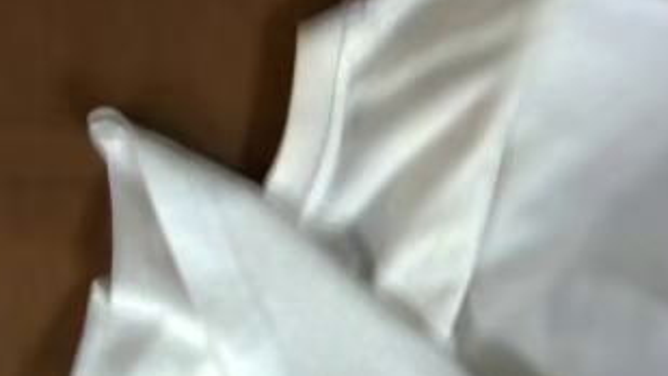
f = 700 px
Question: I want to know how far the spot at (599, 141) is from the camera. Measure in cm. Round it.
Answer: 28 cm.

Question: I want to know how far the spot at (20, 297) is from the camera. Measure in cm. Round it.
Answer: 22 cm.

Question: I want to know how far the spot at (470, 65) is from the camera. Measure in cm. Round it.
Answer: 25 cm.

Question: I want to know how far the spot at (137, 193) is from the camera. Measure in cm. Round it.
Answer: 23 cm.

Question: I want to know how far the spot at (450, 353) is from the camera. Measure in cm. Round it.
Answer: 28 cm.

